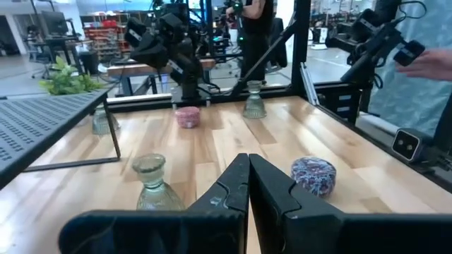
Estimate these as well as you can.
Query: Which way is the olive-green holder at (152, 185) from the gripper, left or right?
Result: Left
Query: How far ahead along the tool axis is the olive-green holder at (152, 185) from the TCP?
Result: 14.2 cm
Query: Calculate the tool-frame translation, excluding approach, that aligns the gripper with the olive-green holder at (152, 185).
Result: Left: 10.2 cm, down: 10.4 cm
